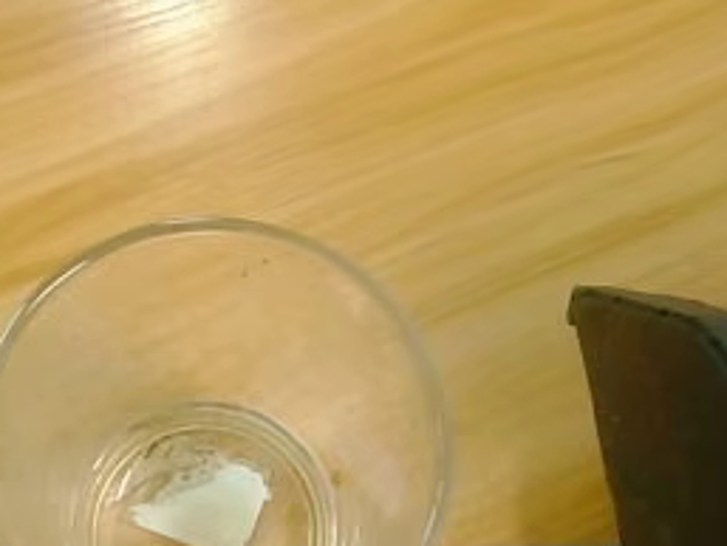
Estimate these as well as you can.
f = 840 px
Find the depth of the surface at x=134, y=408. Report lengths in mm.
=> 201
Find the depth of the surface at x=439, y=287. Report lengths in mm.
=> 236
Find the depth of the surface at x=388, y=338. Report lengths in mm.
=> 137
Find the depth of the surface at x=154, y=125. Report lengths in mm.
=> 242
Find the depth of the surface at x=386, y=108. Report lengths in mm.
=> 262
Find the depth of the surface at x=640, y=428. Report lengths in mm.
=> 106
